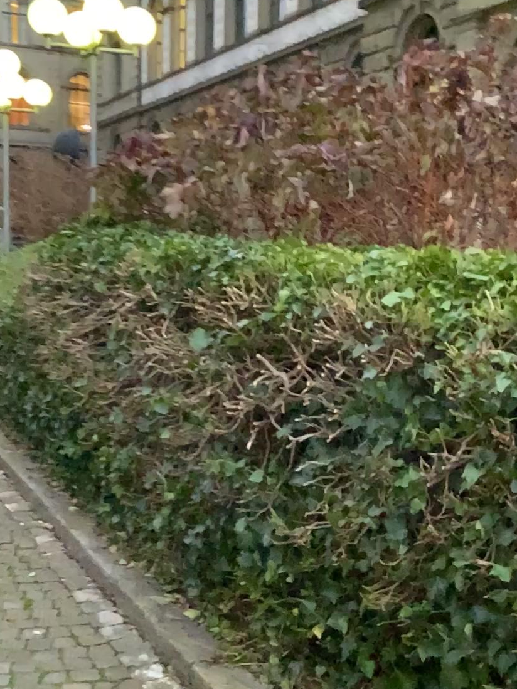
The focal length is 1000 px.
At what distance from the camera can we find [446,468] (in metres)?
2.47

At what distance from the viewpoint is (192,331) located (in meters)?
3.83

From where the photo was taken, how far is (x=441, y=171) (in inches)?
174

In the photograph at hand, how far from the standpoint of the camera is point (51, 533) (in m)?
5.01

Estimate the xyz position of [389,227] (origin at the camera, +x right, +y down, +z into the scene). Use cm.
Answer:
(57, -51, 430)

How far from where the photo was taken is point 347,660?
290cm

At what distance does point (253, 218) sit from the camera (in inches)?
194

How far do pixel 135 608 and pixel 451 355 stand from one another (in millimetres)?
2070

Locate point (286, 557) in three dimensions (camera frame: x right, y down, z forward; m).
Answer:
(0.09, 0.68, 3.24)

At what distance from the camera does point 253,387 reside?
343cm

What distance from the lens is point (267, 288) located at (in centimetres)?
365

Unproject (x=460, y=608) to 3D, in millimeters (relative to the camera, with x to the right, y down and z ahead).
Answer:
(476, 622, 2378)

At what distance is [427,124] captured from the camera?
4585mm
